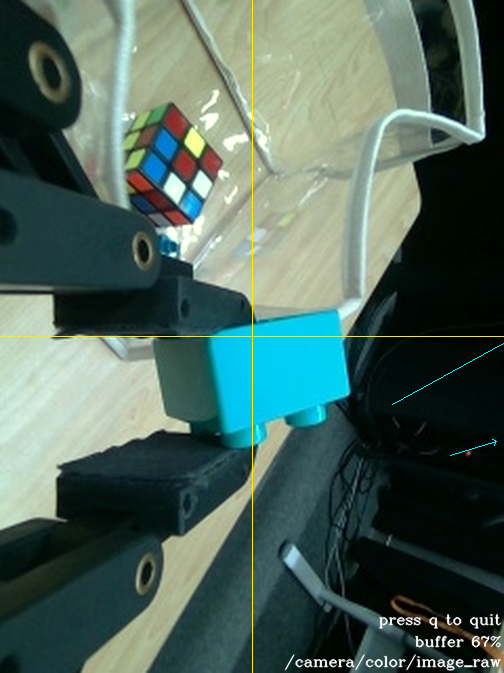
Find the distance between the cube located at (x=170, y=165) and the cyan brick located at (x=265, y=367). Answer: 24.5 centimeters
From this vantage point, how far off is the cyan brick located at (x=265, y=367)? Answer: 9.1 centimeters
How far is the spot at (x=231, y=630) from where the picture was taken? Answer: 147.6 centimeters
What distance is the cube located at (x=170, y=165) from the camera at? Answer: 29.9 centimeters
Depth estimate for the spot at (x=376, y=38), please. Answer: 31.1 centimeters
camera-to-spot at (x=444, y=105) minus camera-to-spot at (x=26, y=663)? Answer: 26.9 centimeters
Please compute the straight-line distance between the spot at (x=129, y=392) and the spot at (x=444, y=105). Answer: 30.7 centimeters
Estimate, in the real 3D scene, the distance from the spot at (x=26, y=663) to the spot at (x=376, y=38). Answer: 37.0 centimeters
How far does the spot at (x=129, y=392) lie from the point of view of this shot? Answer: 35.6 centimeters
